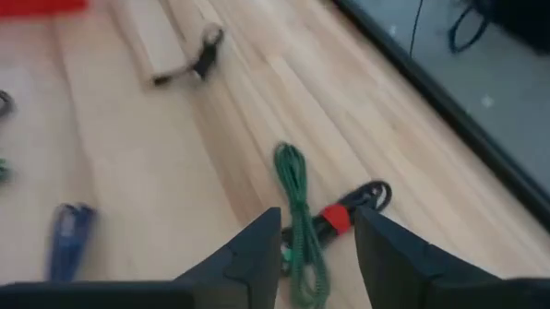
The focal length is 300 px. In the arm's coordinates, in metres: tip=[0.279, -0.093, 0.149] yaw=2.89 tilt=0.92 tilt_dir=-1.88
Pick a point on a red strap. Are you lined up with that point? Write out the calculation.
Red strap: at (335, 213)
Spot straight below the gripper: (291, 290)
Error right in the image ≈ 0.038 m
Error up in the image ≈ 0.062 m
Image right, in the arm's axes = (cos(yaw), sin(yaw)) = (cos(2.89), sin(2.89)) = (-0.969, 0.249)
Image up, in the arm's axes = (-sin(yaw), cos(yaw)) = (-0.249, -0.969)
Move = error right × image right + error up × image up = 0.038 × (-0.969, 0.249) + 0.062 × (-0.249, -0.969) = (-0.052, -0.051) m
Target = tip + move = (0.279, -0.093) + (-0.052, -0.051) = (0.227, -0.144) m
Distance to move = √((-0.052)² + (-0.051)²) = 0.073 m
Lined up (within 0.02 m)? 0.073 ≥ 0.02, so no
